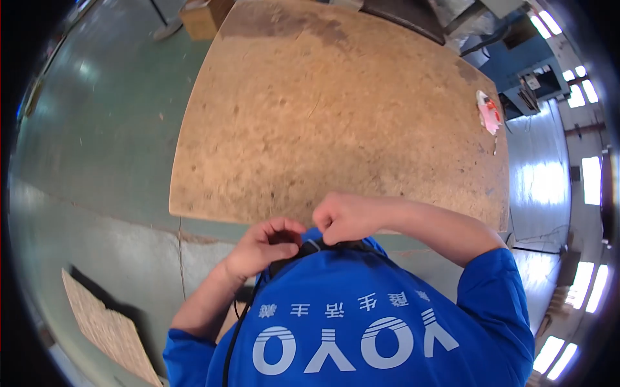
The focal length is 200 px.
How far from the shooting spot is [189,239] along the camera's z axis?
118.8cm

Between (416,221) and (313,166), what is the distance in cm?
37.4

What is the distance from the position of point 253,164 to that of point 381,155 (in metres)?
0.398

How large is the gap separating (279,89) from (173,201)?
1.590 ft

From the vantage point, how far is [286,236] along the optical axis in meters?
0.331

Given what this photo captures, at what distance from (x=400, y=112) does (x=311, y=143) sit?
353mm

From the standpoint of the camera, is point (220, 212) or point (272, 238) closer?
point (272, 238)

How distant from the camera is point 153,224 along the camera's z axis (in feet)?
3.802

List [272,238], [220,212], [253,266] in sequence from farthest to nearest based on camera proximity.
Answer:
[220,212] → [272,238] → [253,266]

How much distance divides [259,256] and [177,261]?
4.435 feet

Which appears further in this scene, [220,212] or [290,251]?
[220,212]

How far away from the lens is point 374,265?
266 mm

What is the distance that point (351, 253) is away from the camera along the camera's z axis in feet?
0.991

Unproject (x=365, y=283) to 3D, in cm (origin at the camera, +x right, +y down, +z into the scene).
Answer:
(6.9, 11.3, 23.3)

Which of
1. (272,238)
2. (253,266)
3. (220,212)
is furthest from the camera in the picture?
(220,212)

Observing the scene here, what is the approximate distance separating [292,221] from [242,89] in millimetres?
486

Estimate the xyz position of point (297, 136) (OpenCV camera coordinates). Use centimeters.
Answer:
(-4.3, -17.6, 56.7)

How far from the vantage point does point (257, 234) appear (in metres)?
0.295

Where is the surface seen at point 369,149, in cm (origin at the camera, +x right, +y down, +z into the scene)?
(18.4, -14.7, 59.8)

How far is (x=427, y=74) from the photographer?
2.122ft

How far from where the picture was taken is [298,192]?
22.20 inches

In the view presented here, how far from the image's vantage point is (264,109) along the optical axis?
554 mm
